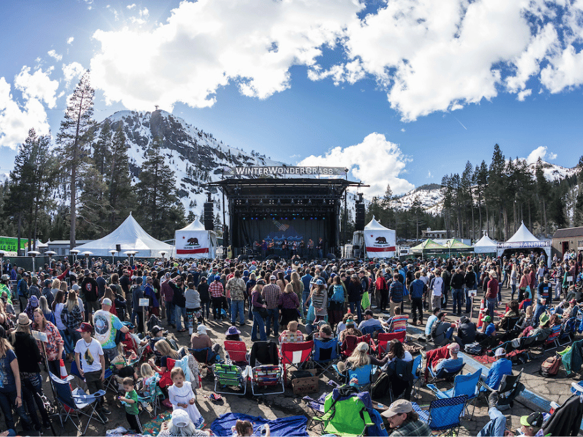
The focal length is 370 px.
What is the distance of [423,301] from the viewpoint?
40.5 feet

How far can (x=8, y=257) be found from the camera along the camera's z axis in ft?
56.4

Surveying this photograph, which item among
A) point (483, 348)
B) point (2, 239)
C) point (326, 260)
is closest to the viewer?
point (483, 348)

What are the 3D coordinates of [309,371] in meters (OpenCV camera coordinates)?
(0.26, 2.28, 5.47)

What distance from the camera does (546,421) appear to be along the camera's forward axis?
10.6 ft

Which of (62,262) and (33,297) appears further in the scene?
(62,262)

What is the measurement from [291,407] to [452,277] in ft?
23.9

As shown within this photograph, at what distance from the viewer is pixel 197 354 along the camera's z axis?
588cm

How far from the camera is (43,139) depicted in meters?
39.7

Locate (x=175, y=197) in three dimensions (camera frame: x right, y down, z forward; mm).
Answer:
(-13426, -2455, 42812)

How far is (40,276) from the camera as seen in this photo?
444 inches

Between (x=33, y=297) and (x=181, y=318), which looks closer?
(x=33, y=297)

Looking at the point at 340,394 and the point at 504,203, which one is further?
the point at 504,203

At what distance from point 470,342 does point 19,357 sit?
23.2ft

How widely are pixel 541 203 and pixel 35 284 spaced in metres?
62.3

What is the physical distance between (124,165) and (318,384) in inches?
1594

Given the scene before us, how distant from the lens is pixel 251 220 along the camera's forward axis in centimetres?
2847

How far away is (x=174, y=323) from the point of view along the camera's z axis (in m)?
9.40

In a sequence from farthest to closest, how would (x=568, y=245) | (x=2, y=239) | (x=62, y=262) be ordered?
(x=2, y=239) → (x=568, y=245) → (x=62, y=262)

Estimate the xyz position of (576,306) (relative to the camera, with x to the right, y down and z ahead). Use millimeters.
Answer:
(5779, 1789, 7458)

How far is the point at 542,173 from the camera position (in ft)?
163

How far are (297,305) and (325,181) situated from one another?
55.2 feet

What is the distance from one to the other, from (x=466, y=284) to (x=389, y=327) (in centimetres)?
512
